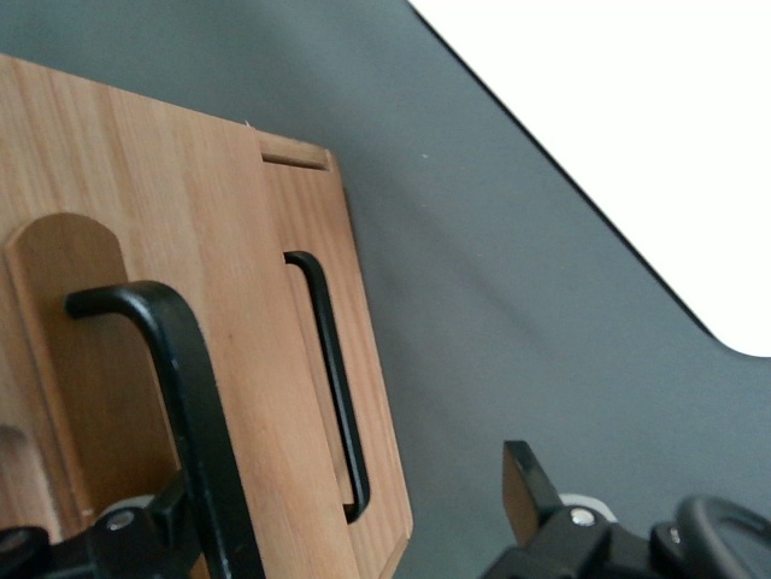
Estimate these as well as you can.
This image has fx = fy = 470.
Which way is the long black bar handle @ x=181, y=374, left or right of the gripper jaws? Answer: Left
